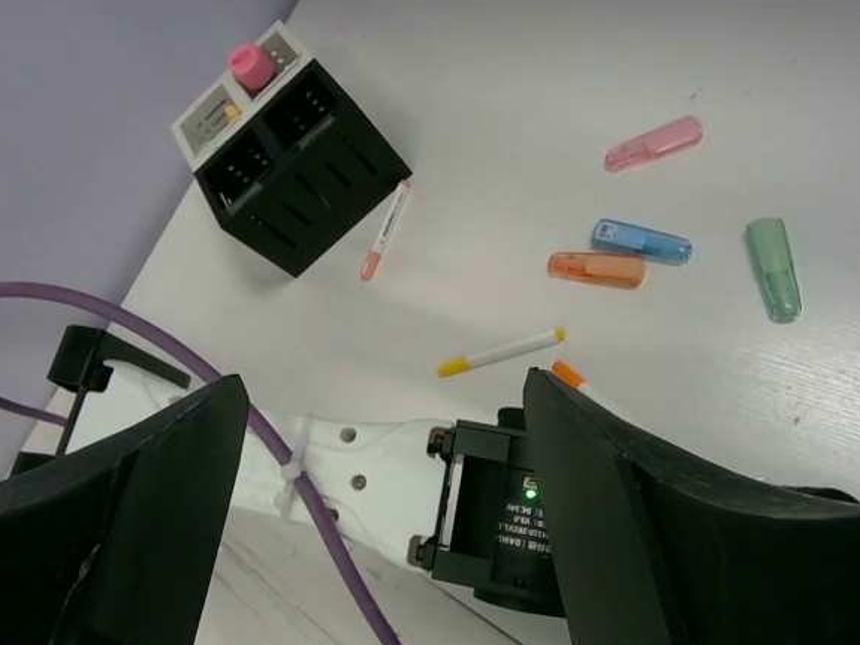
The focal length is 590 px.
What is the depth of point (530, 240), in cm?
58.1
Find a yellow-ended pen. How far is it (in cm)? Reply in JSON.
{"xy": [549, 338], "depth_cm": 52.4}
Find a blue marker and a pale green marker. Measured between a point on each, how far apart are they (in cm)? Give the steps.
Blue marker: at (613, 235), depth ≈ 52.6 cm
Pale green marker: at (766, 235), depth ≈ 46.8 cm
Offset in the image plane ≈ 10.3 cm
Depth offset = 52.6 - 46.8 = 5.8 cm
Straight-line distance = sqrt(offset in the image plane^2 + depth offset^2) = sqrt(10.3^2 + 5.8^2) = 11.8 cm
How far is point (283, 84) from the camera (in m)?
0.646
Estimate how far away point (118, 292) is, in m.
0.883
